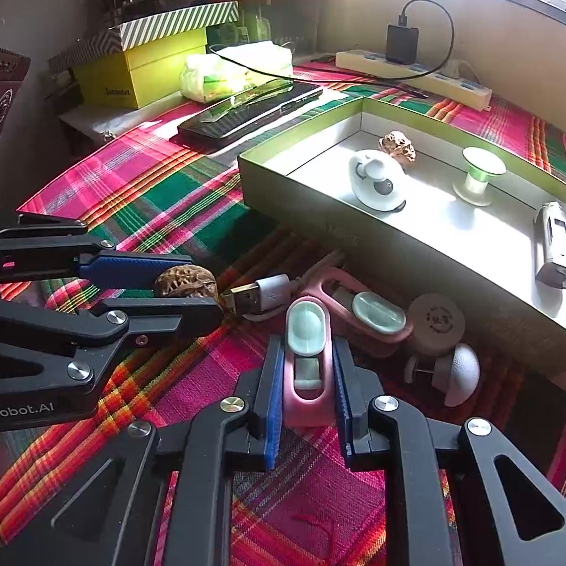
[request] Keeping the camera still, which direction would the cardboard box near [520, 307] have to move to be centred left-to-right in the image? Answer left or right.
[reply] left
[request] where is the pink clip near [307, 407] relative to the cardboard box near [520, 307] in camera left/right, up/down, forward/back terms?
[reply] left by 0.086 m, down by 0.033 m and back by 0.003 m
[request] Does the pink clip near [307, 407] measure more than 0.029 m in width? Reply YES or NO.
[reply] NO
